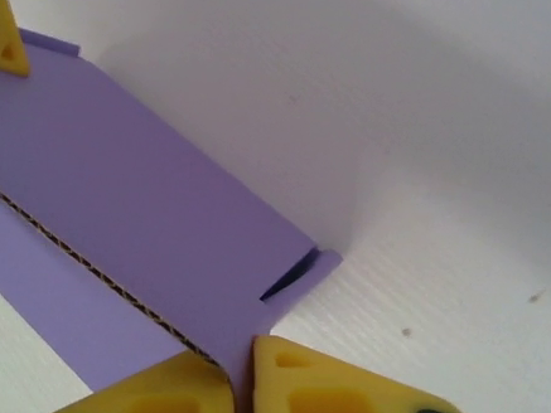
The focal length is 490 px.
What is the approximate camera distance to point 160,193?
14.4cm

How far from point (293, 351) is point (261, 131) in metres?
0.14

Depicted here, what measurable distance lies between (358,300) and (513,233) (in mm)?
63

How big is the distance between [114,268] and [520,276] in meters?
0.16

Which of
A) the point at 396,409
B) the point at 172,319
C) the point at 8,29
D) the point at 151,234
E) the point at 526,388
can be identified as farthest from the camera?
the point at 526,388

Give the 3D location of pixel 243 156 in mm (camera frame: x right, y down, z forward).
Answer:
(-14, -22, 219)

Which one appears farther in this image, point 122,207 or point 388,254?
point 388,254

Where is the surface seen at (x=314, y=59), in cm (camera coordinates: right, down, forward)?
(1.7, -6.4, 21.2)

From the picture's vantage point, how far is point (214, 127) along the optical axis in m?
0.22

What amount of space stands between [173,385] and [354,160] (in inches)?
5.86

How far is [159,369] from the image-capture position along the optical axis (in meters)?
0.08

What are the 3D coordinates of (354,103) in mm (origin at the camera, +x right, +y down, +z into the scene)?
(33, -43, 207)

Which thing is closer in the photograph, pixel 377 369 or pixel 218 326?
pixel 218 326

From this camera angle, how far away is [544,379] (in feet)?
0.62

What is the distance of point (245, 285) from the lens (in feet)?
0.40

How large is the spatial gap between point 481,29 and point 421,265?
9.5 cm

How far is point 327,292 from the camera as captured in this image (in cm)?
20.9

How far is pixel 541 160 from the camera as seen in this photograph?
19.0 centimetres

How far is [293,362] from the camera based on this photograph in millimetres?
83

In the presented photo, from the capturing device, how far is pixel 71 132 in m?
0.14

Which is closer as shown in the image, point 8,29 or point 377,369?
point 8,29

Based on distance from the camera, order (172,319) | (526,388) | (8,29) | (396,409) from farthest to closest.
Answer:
(526,388) > (8,29) > (172,319) > (396,409)

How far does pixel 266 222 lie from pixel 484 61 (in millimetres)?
106
